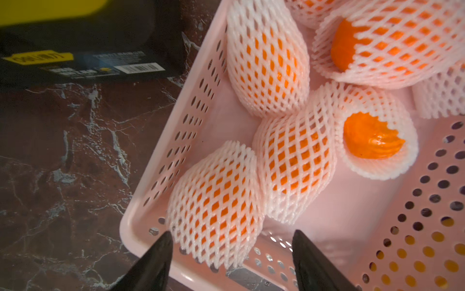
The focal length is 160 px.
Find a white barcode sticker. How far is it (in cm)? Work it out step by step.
Location: (151, 67)
Edge pixels: (119, 70), (160, 66)
Apparent size = √((160 - 119)² + (70 - 66)²) = 41 px
True size ≈ 4.2 cm
Depth = focal length × true size / apparent size = 160 × 4.2 / 41 = 16.4 cm
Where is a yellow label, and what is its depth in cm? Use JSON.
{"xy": [55, 57], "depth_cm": 12.7}
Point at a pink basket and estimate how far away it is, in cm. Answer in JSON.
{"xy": [354, 222], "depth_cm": 19.7}
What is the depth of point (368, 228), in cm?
19.6
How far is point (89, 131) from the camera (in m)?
0.208
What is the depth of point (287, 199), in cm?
13.2
